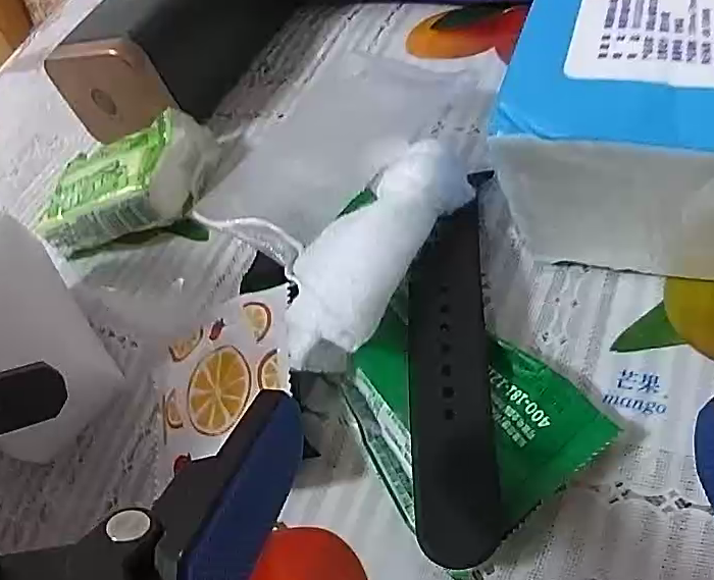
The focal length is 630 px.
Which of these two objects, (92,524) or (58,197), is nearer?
(92,524)

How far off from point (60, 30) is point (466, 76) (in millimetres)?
409

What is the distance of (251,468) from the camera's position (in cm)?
9.6

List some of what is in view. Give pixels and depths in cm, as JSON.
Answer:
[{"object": "black strap", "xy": [449, 359], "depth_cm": 16.0}, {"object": "blue tissue pack", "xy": [678, 73], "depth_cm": 13.2}, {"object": "white gauze roll", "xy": [372, 236], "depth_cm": 17.7}, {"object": "green sachet", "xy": [536, 430], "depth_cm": 14.6}]

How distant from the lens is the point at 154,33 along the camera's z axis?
9.93 inches

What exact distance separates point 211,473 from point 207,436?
98mm

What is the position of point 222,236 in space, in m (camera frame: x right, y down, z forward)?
(-0.053, -0.020, 0.242)

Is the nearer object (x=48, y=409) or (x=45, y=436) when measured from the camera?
(x=48, y=409)

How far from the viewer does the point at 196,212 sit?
0.827ft

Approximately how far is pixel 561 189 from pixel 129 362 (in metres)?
0.16

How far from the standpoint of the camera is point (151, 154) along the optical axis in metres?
0.24

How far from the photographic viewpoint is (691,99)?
128mm

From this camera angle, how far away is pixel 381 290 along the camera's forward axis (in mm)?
170

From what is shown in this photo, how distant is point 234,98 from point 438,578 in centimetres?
24.0

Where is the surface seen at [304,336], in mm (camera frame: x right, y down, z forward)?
(-15, 13, 172)

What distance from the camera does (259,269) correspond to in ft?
0.71

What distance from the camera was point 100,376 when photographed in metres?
0.21

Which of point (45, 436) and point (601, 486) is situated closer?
point (601, 486)
